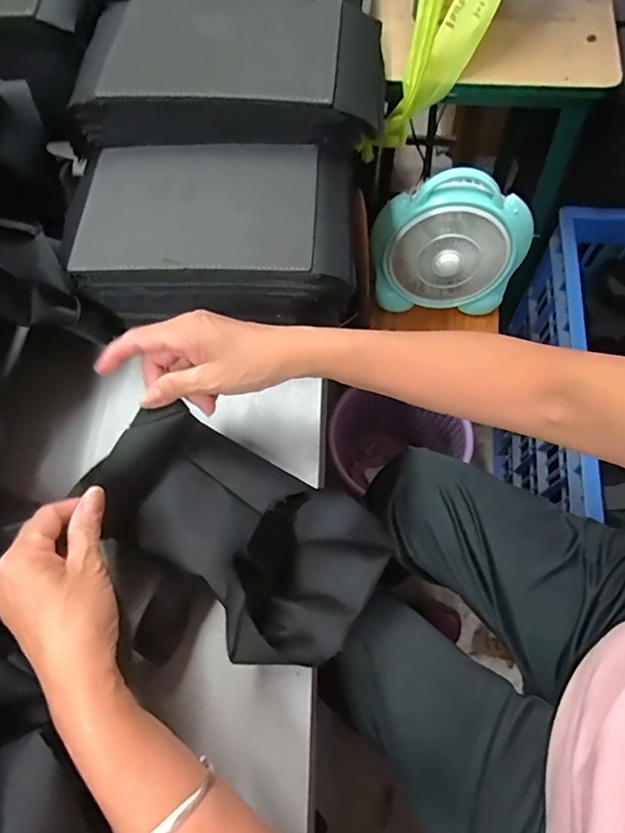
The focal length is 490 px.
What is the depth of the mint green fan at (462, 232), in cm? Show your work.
Opposite edges: (370, 238), (533, 238)
Physical size ≈ 26.3 cm
Size in pixels = 533 − 370 = 163 px
Distance = focal length × physical size ÷ size in pixels = 490 × 26.3 ÷ 163 = 79.1 cm
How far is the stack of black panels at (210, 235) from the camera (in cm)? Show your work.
Opposite edges: (63, 235), (353, 235)
Physical size ≈ 28.9 cm
Size in pixels = 353 − 63 = 290 px
Distance = focal length × physical size ÷ size in pixels = 490 × 28.9 ÷ 290 = 48.8 cm
